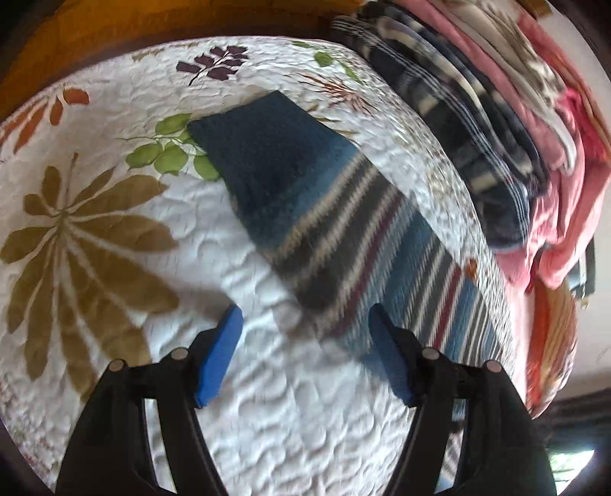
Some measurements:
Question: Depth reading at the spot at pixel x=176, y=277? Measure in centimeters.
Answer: 11.6 cm

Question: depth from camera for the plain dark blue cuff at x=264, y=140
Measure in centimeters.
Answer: 16.0 cm

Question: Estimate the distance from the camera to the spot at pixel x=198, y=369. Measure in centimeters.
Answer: 6.8 cm

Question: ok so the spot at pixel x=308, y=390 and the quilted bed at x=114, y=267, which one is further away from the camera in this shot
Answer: the spot at pixel x=308, y=390

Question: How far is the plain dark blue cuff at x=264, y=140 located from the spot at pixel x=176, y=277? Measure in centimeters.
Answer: 11.5 cm

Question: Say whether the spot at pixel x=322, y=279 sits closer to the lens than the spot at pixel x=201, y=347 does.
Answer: no

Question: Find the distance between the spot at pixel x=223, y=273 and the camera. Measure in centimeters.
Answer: 13.1 cm

